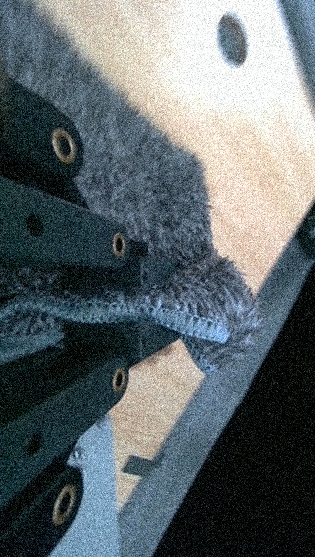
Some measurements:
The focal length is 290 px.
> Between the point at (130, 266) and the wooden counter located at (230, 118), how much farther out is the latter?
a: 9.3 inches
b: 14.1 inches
a
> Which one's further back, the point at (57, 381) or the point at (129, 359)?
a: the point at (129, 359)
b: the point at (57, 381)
a
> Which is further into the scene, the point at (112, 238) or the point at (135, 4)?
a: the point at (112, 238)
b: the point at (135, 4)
b
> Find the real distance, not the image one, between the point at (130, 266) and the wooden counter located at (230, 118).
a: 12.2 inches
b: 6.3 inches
a
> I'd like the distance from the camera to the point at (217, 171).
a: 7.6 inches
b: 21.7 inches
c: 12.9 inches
c
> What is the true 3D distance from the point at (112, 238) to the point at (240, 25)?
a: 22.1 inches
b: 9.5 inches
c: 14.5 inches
c
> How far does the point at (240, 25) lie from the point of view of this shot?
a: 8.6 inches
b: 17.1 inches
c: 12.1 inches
c
